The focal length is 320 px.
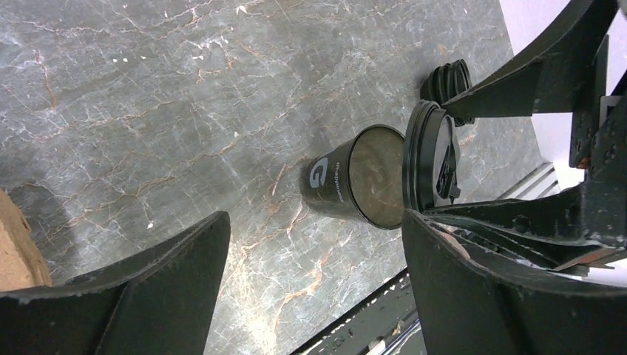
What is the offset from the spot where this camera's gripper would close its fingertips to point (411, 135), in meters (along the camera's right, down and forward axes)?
(0.063, -0.047, 0.060)

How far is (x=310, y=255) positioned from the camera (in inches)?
12.87

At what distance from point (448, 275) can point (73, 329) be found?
0.298ft

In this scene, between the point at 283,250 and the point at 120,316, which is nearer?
the point at 120,316

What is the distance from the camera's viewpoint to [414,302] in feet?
1.322

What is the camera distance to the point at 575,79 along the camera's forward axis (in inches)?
7.01

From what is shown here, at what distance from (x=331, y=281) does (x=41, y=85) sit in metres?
0.295

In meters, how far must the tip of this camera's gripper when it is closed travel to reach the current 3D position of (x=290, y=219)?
0.173

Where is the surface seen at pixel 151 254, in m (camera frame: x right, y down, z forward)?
(-0.049, 0.022, 0.094)

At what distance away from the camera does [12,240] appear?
0.146m

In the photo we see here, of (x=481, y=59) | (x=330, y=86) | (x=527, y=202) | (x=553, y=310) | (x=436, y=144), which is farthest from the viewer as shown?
(x=481, y=59)

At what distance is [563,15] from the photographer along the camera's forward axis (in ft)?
0.518

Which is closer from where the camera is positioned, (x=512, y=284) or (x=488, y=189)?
(x=512, y=284)

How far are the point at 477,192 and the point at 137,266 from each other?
0.529 metres

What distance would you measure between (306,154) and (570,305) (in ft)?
0.973

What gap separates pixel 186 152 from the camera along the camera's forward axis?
270mm

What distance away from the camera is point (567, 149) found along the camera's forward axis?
67.0 cm

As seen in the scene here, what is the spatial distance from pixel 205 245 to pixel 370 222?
0.521 ft

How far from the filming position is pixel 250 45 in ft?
1.033

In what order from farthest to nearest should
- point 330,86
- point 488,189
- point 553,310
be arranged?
point 488,189
point 330,86
point 553,310

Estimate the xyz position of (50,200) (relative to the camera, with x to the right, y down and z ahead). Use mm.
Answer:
(-183, 15, 216)

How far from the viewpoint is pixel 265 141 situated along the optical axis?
313 millimetres

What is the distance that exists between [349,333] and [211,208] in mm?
201

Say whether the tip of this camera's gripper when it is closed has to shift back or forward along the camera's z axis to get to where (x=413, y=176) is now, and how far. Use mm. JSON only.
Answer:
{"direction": "forward", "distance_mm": 58}

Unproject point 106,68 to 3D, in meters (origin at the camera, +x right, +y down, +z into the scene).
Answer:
(-0.163, -0.085, 0.243)

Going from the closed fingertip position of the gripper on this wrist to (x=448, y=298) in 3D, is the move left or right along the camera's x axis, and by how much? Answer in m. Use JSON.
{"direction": "right", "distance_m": 0.041}

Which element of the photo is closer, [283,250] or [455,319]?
[455,319]
